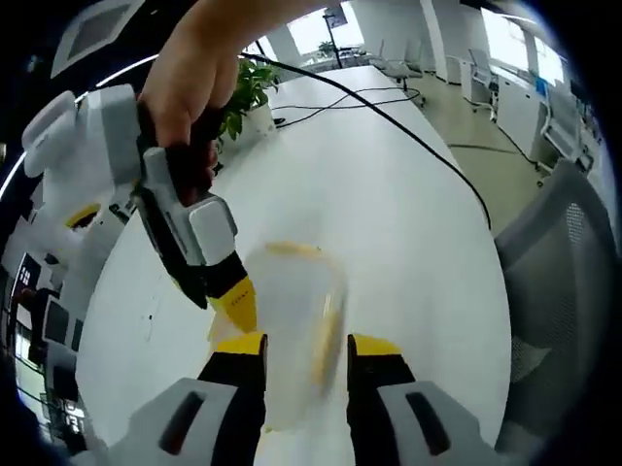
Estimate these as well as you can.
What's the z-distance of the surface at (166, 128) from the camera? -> 7.2 centimetres
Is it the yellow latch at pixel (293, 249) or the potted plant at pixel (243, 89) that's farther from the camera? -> the potted plant
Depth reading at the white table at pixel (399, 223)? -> 27.0 centimetres
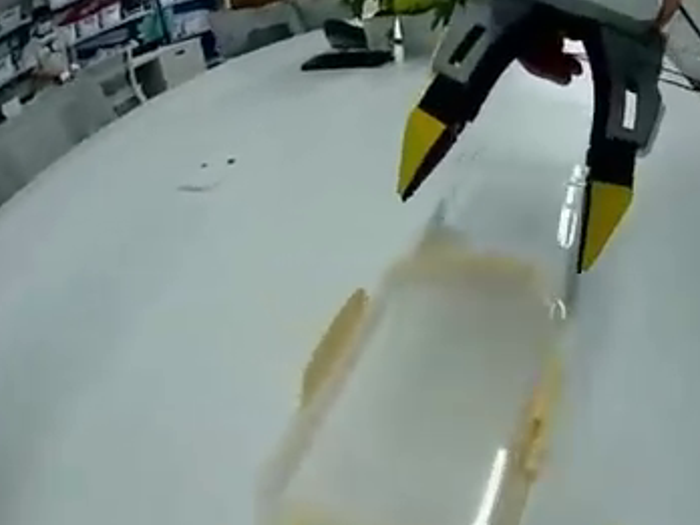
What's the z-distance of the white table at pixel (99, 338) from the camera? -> 27.1 centimetres
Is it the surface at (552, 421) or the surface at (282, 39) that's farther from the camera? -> the surface at (282, 39)
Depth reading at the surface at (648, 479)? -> 13.7 centimetres
